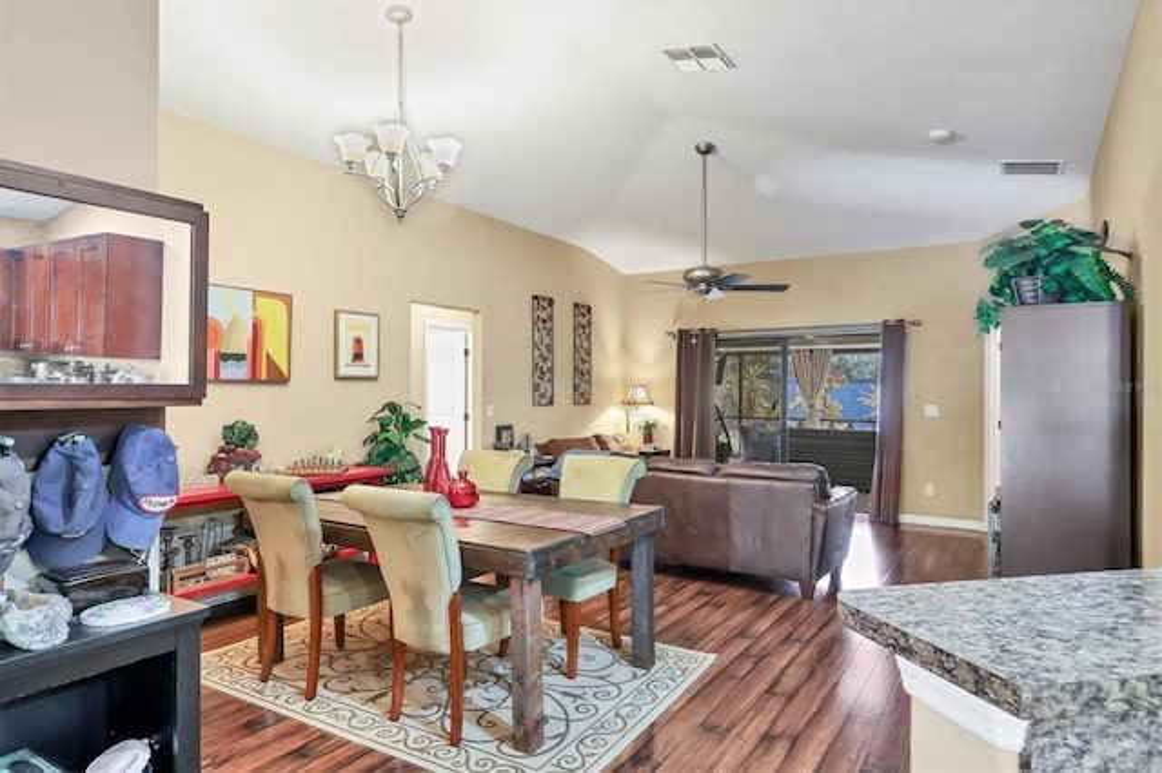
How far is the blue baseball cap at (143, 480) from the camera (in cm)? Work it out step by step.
Opposite edges: (143, 424), (140, 551)
Physical span ≈ 32.0 cm
Apparent span = √((143 - 140)² + (551 - 424)²) = 127 px
Focal length ≈ 690 px
Distance = focal length × physical span / apparent span = 690 × 32.0 / 127 = 173.9 cm
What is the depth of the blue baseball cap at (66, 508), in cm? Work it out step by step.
Opposite edges: (70, 432), (64, 568)
Physical span ≈ 32.2 cm
Apparent span = √((70 - 64)² + (568 - 432)²) = 136 px
Distance = focal length × physical span / apparent span = 690 × 32.2 / 136 = 163.4 cm
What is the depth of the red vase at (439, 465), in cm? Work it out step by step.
Opposite edges: (443, 427), (436, 493)
Physical span ≈ 34.4 cm
Apparent span = √((443 - 436)² + (493 - 427)²) = 66 px
Distance = focal length × physical span / apparent span = 690 × 34.4 / 66 = 359.6 cm
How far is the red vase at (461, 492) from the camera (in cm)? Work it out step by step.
Opposite edges: (463, 470), (463, 508)
Physical span ≈ 19.8 cm
Apparent span = 508 - 470 = 38 px
Distance = focal length × physical span / apparent span = 690 × 19.8 / 38 = 359.5 cm
